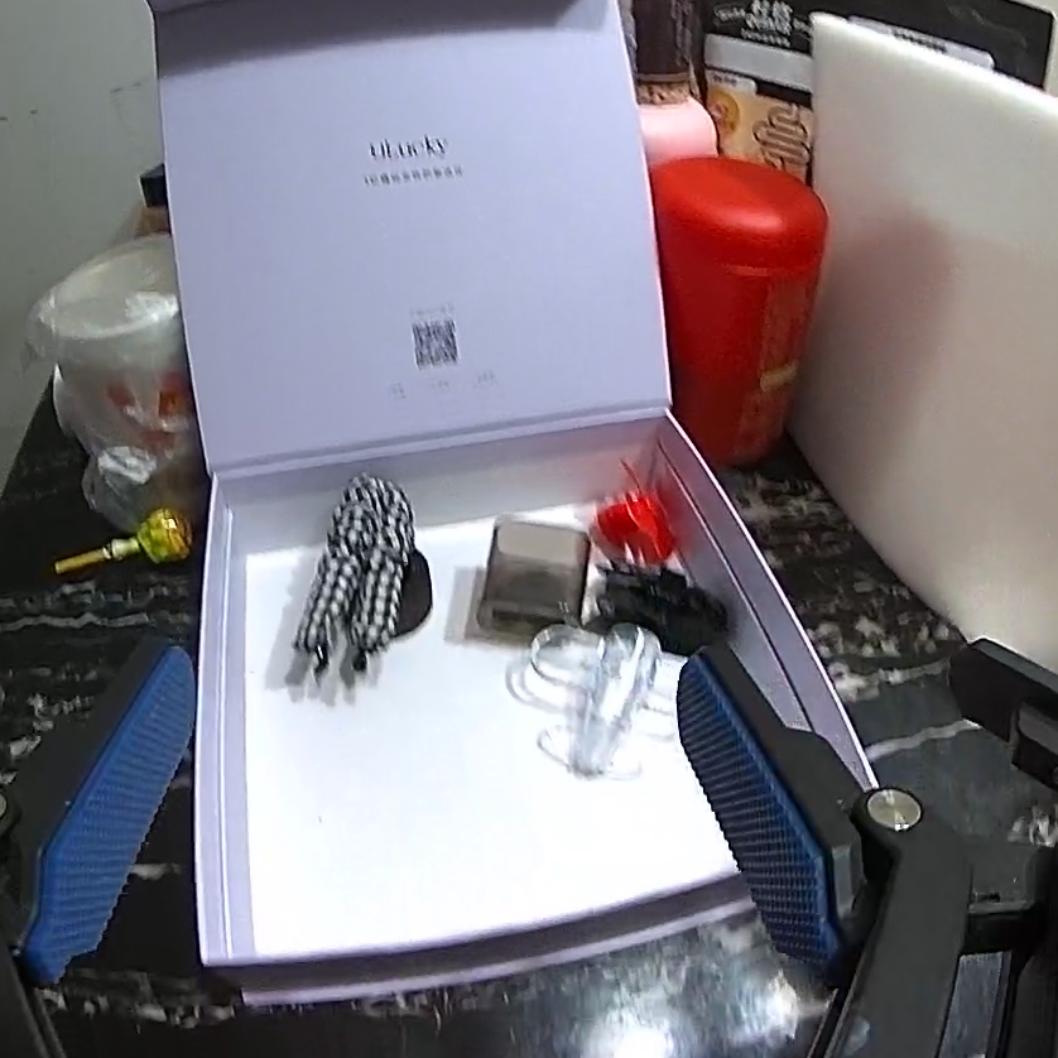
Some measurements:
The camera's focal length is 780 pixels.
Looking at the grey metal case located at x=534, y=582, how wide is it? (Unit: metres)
0.043 m
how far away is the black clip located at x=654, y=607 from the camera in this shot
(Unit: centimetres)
31.8 cm
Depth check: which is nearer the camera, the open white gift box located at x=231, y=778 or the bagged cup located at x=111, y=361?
The open white gift box
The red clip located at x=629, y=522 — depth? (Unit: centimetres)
36.0 cm
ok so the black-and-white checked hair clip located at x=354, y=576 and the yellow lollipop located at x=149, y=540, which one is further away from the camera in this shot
The yellow lollipop
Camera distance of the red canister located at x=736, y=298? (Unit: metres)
0.344 m
